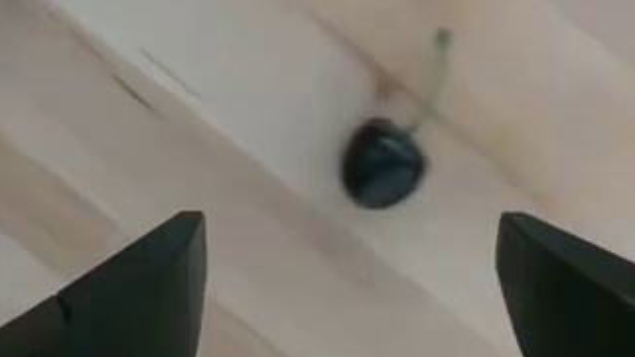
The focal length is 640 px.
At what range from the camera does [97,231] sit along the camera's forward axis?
0.674 feet

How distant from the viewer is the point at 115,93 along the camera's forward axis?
0.646ft

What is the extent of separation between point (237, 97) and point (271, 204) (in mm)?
34

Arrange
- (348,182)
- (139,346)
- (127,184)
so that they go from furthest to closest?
(127,184)
(348,182)
(139,346)

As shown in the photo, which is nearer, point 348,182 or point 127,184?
point 348,182

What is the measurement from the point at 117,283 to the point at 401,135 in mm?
115

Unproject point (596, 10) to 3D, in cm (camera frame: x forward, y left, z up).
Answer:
(18.0, -8.0, 4.8)

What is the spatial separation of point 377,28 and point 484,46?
0.03 m

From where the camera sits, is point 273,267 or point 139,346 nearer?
point 139,346

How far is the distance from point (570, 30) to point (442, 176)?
56 millimetres

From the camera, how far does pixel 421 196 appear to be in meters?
0.19

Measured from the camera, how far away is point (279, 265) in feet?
0.66

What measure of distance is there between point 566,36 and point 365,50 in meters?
0.06

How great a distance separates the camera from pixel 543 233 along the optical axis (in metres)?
0.10

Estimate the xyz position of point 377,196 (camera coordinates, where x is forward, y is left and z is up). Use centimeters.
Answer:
(17.9, -1.7, -0.5)

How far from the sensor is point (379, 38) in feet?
0.61

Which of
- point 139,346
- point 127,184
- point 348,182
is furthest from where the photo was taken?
point 127,184

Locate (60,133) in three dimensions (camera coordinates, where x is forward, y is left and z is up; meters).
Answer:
(0.201, 0.081, 0.015)

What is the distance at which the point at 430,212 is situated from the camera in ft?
0.64

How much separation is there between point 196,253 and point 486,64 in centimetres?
12.2

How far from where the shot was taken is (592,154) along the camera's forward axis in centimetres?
18.8

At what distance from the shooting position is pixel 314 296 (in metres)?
0.20

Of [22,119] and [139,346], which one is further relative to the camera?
[22,119]
